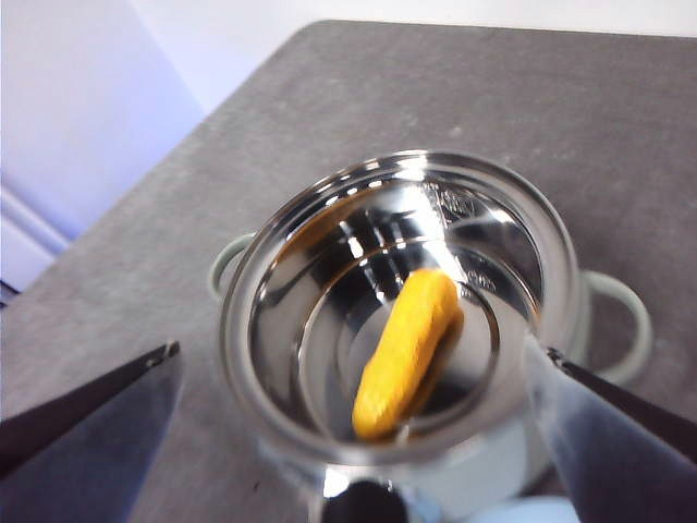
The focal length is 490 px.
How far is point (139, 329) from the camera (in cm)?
56.3
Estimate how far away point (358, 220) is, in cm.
41.1
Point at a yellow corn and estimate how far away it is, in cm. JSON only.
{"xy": [410, 349], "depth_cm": 34.6}
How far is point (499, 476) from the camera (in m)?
0.29
